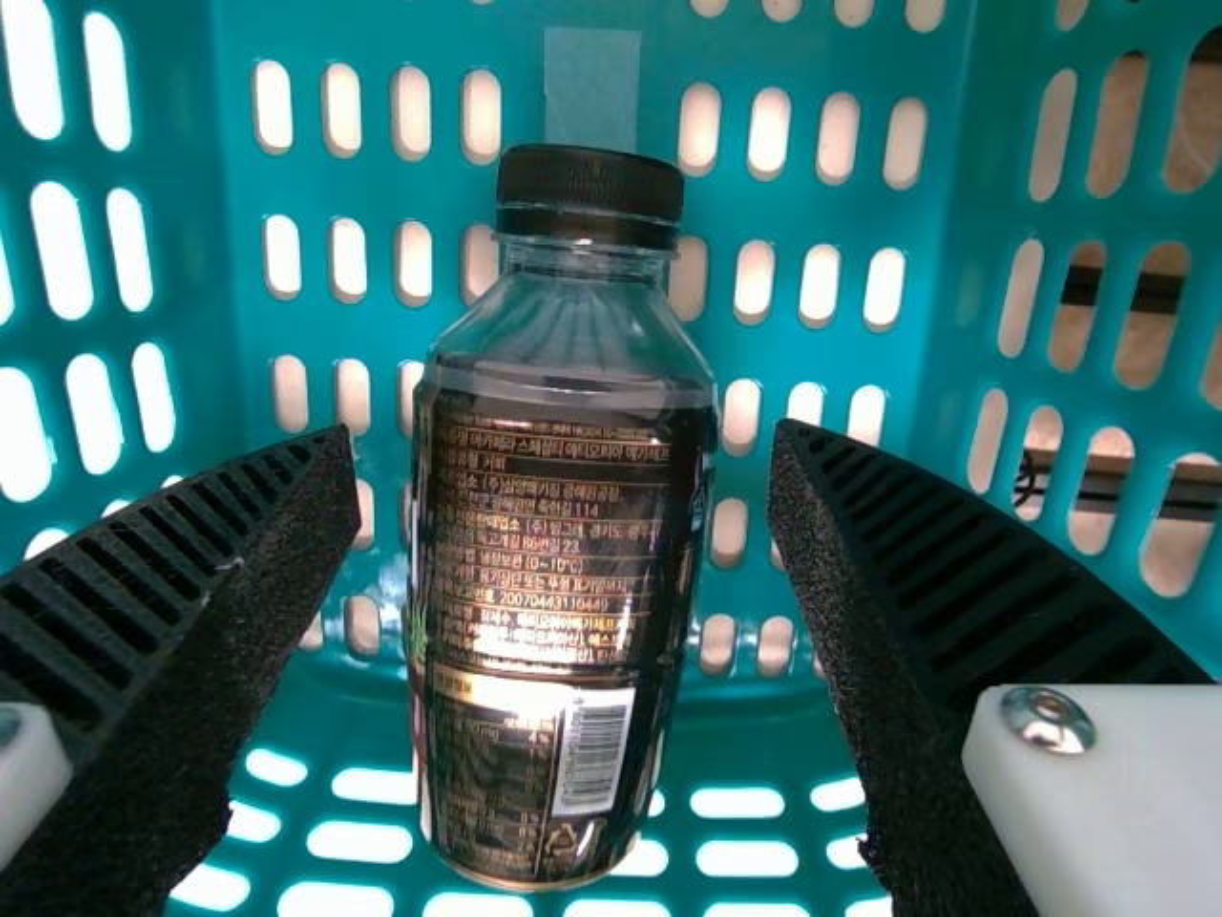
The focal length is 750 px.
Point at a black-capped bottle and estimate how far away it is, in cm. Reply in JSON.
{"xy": [558, 612], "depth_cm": 15.0}
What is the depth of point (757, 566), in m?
0.226
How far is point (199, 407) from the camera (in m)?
0.194
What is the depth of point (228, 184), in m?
0.194
